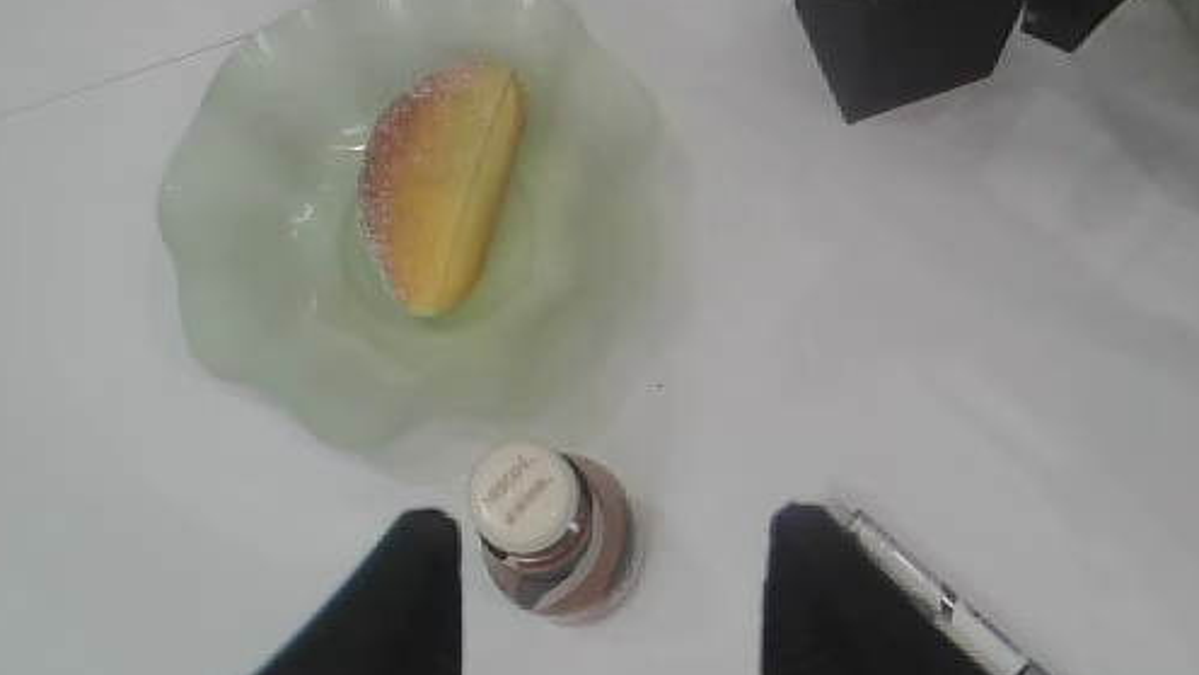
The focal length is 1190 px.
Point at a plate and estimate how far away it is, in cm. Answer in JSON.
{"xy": [288, 313], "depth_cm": 52.7}
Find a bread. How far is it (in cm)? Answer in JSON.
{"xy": [438, 156], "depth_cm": 50.1}
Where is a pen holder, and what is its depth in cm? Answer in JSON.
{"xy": [890, 47], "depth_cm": 49.0}
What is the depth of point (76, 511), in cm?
53.1
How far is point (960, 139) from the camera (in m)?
0.55
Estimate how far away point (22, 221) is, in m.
0.58
